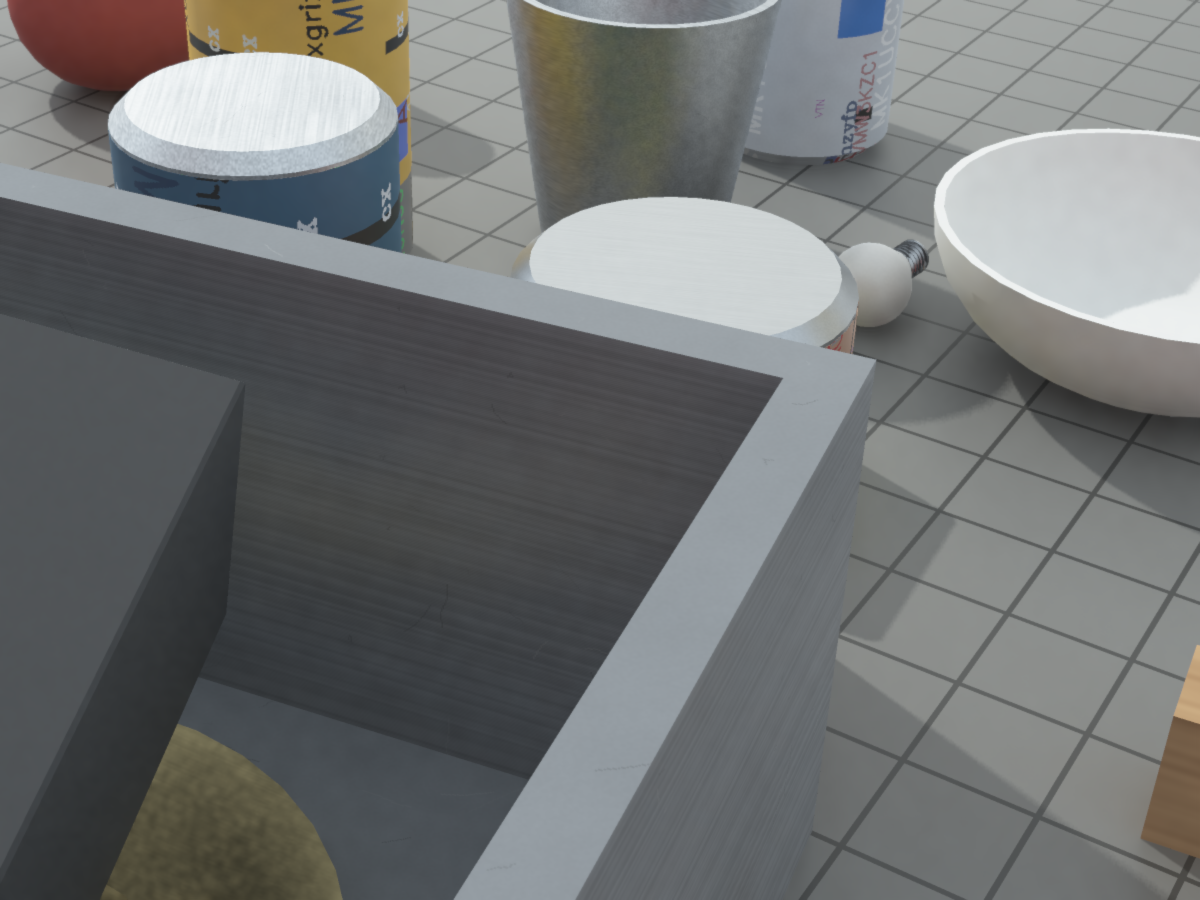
Input: Given the surface at column 581, row 655 and the surface at column 474, row 265, return the one farther from the camera.
Output: The surface at column 474, row 265
Input: distance from camera to the bulb at column 884, row 278?
Output: 22.8 inches
Input: How much distance separates the camera from the surface at column 706, row 488?
Output: 13.9 inches
Input: Estimate depth: the surface at column 262, row 778.
Output: 15.1 inches
Input: Depth to the surface at column 551, row 778, please.
Output: 9.7 inches
Input: Is the surface at column 215, row 277 more distant from the camera than 11 inches?
Output: Yes
Input: Depth of the surface at column 498, row 269 from the viewer?
Output: 24.5 inches
Input: Next, the distance between the surface at column 498, row 269 and the bulb at column 884, row 278.
Output: 5.1 inches
